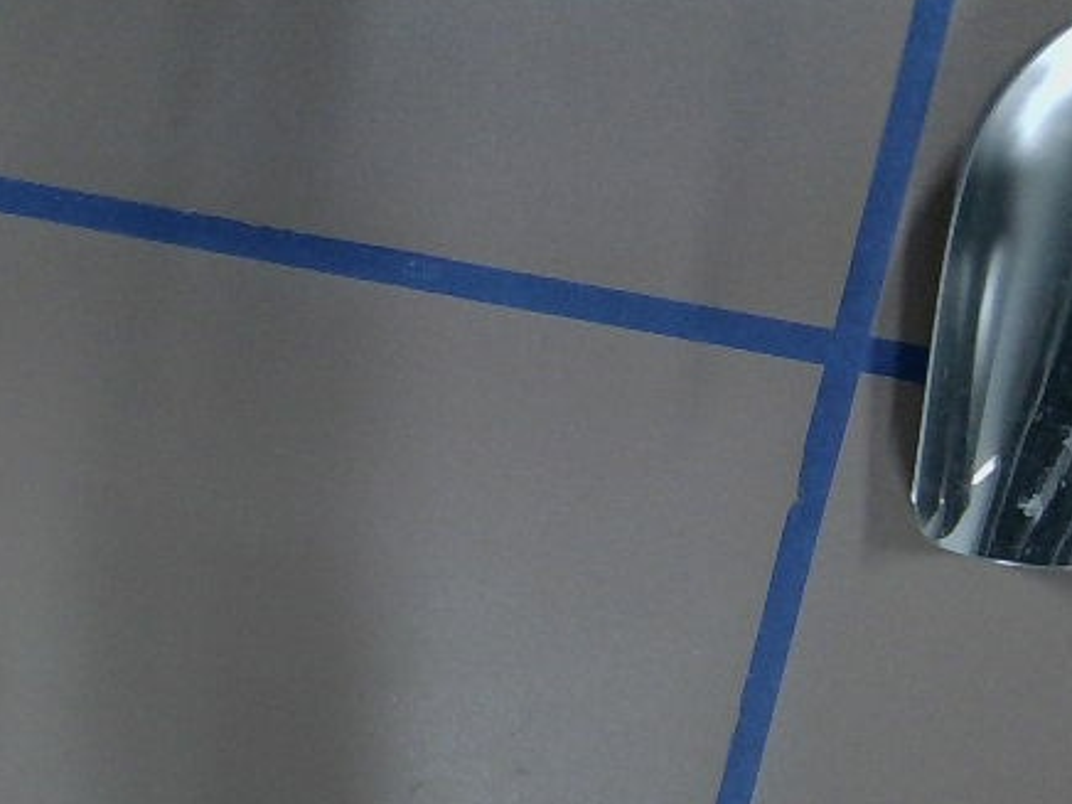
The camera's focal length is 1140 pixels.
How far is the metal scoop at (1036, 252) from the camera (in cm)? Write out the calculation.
Physical span ≈ 13.1 cm
Edges: (1036, 57), (1036, 564)
Apparent span = 564 − 57 = 507 px
Depth = focal length × physical span ÷ apparent span = 1140 × 13.1 ÷ 507 = 29.5 cm
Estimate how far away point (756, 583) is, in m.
0.327
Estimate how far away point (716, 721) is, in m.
0.334
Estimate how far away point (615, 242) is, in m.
0.316
